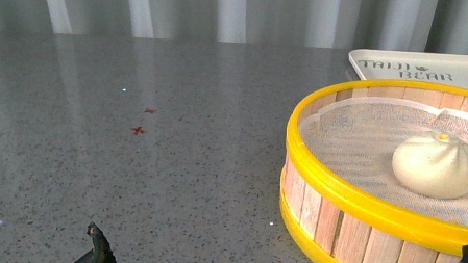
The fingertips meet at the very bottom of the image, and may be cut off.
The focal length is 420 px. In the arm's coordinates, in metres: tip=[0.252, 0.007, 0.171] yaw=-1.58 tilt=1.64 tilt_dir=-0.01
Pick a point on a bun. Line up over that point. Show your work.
Bun: at (436, 164)
Spot straight below the gripper: below the picture
Error right in the picture ≈ 0.122 m
Error up in the picture ≈ 0.174 m
Picture right, in the arm's axes = (cos(yaw), sin(yaw)) = (cos(-1.58), sin(-1.58)) = (-0.009, -1.000)
Picture up, in the arm's axes = (-sin(yaw), cos(yaw)) = (1.000, -0.009)
Move = error right × picture right + error up × picture up = 0.122 × (-0.009, -1.000) + 0.174 × (1.000, -0.009) = (0.173, -0.124) m
New position = tip + move = (0.252, 0.007) + (0.173, -0.124) = (0.425, -0.117) m
Distance to move = √(0.173² + (-0.124)²) = 0.213 m
Lined up before the move (within 0.02 m)? 0.213 ≥ 0.02, so no
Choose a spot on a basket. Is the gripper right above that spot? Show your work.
Basket: at (373, 238)
Spot straight below the gripper: below the picture
Error right in the picture ≈ 0.063 m
Error up in the picture ≈ 0.108 m
Picture right, in the arm's axes = (cos(yaw), sin(yaw)) = (cos(-1.58), sin(-1.58)) = (-0.009, -1.000)
Picture up, in the arm's axes = (-sin(yaw), cos(yaw)) = (1.000, -0.009)
Move = error right × picture right + error up × picture up = 0.063 × (-0.009, -1.000) + 0.108 × (1.000, -0.009) = (0.107, -0.064) m
New position = tip + move = (0.252, 0.007) + (0.107, -0.064) = (0.359, -0.057) m
Distance to move = √(0.107² + (-0.064)²) = 0.125 m
Lined up (within 0.02 m)? 0.125 ≥ 0.02, so no
